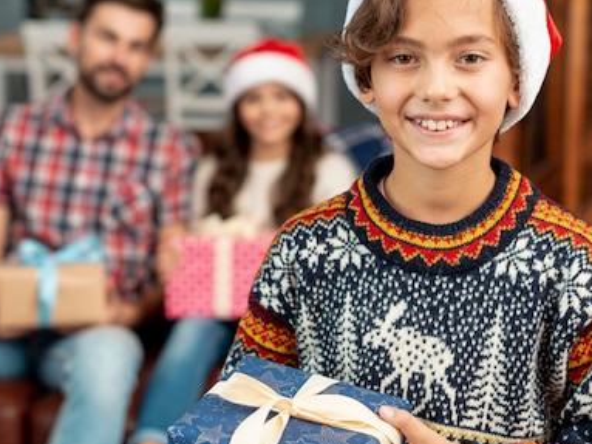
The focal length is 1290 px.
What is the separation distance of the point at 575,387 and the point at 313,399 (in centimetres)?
25

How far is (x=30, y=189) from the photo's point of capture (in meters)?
2.89

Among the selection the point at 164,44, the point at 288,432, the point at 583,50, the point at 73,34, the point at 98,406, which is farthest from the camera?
the point at 164,44

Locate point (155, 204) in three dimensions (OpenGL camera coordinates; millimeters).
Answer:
(-318, 38, -2912)

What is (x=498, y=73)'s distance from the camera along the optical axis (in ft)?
3.84

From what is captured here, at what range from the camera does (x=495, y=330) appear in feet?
3.93

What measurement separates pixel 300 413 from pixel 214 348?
1.64m

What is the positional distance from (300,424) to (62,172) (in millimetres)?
1860

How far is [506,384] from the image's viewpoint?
1212 mm

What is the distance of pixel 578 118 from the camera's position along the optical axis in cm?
361

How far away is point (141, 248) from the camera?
2895 millimetres

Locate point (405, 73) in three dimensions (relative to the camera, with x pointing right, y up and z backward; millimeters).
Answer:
(98, 133, -1167)

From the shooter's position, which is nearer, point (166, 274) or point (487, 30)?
point (487, 30)

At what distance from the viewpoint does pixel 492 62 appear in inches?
46.0

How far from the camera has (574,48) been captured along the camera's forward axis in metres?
3.54

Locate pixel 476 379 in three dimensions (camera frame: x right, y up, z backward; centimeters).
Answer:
(17, -15, -121)

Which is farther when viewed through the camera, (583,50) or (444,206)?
(583,50)

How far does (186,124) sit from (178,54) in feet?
1.33

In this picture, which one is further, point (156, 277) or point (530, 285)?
point (156, 277)

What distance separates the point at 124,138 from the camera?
2.91 metres

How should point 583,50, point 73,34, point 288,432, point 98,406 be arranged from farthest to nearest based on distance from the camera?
point 583,50, point 73,34, point 98,406, point 288,432

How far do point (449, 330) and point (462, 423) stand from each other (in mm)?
92

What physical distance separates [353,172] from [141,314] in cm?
59
